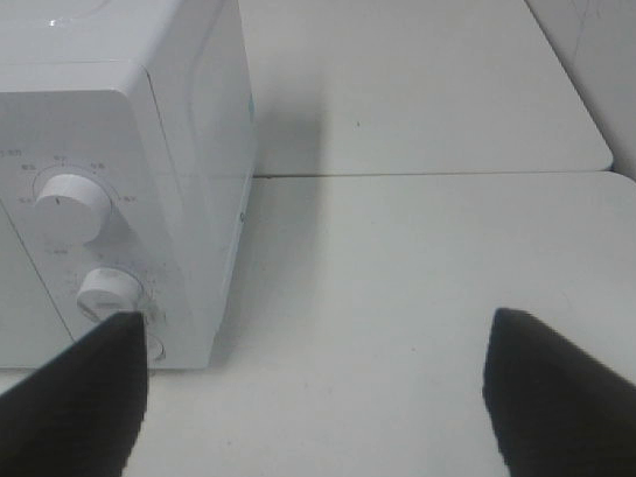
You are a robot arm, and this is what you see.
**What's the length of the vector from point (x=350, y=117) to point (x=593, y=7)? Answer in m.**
around 0.305 m

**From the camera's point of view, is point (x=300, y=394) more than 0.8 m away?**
no

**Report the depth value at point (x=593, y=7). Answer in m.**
around 0.666 m

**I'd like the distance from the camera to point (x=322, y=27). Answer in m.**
around 0.872 m

